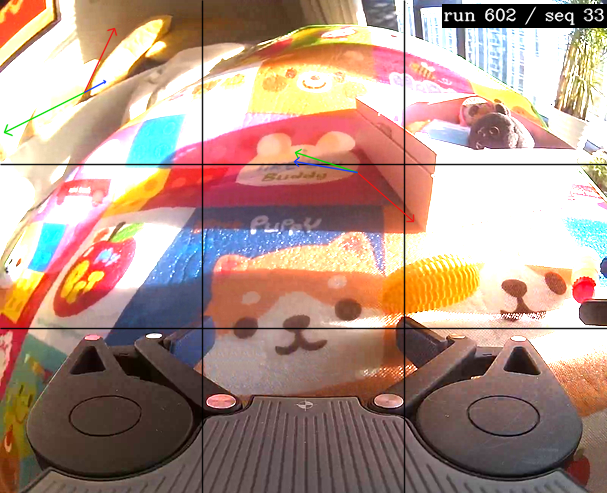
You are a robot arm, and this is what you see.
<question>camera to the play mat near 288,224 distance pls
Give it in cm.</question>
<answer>roughly 24.6cm</answer>
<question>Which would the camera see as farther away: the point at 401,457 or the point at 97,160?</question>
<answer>the point at 97,160</answer>
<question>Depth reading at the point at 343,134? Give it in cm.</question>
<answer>roughly 36.6cm</answer>
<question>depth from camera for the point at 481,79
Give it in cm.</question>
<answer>roughly 40.4cm</answer>
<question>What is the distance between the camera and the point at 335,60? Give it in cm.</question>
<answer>roughly 39.4cm</answer>
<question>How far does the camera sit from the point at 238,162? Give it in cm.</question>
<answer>roughly 36.2cm</answer>
